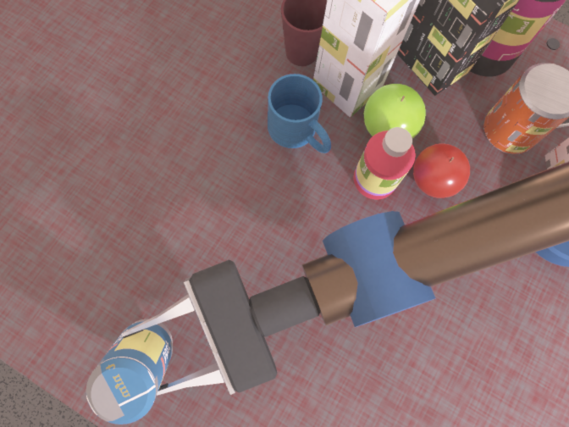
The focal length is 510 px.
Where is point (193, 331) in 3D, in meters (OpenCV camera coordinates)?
(-0.109, 0.141, 0.613)

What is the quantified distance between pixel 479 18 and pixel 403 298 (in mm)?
321

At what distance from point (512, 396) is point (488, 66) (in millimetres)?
428

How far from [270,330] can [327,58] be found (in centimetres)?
34.0

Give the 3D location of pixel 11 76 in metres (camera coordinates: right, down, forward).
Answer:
(-0.374, -0.187, 0.700)

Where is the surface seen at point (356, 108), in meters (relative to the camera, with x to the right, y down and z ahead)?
(0.097, -0.141, 0.688)

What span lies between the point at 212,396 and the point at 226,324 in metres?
0.139

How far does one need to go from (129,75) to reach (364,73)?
0.327m

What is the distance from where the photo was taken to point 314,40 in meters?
0.657

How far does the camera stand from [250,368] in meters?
0.509

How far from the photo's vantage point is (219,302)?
50.0 centimetres

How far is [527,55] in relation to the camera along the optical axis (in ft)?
2.439

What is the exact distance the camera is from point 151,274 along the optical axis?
631 millimetres

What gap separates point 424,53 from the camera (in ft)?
2.234

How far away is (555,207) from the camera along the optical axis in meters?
0.436

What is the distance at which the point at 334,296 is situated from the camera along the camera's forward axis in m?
0.493

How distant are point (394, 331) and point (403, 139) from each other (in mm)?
232

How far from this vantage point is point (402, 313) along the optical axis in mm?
630
